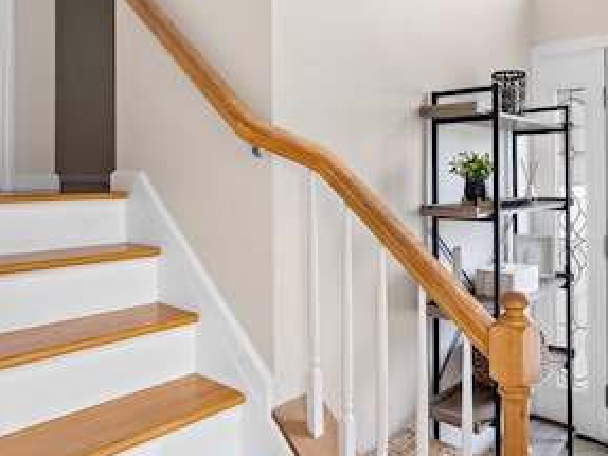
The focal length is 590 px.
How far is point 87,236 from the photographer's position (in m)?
2.19

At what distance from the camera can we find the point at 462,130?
2.53 meters

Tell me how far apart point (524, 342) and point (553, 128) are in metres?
1.69

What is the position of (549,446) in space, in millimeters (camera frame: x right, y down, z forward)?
(1171, 1035, 2719)

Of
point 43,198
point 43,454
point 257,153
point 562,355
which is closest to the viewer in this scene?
point 43,454

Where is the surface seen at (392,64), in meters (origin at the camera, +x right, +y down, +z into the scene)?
(0.34, -0.61, 2.16)

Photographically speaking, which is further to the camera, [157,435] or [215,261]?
[215,261]

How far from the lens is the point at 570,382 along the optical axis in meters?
2.60

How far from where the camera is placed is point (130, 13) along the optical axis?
2.28 m

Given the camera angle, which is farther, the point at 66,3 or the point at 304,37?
the point at 66,3

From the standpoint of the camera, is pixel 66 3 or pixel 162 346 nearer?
pixel 162 346

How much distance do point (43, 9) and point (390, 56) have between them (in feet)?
7.24

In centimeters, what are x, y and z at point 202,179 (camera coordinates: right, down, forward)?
(-30, -16, 200)

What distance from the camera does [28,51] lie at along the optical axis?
11.4ft

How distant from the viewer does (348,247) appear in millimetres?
1560

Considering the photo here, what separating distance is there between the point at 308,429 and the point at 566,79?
86.3 inches

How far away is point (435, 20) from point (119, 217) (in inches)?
55.5

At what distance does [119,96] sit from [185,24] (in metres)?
0.44

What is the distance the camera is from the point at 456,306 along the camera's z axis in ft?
4.13

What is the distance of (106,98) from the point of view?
5318 mm

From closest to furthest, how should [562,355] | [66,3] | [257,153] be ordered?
[257,153]
[562,355]
[66,3]

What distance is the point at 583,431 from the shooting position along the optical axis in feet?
9.58

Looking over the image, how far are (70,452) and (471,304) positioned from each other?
93cm
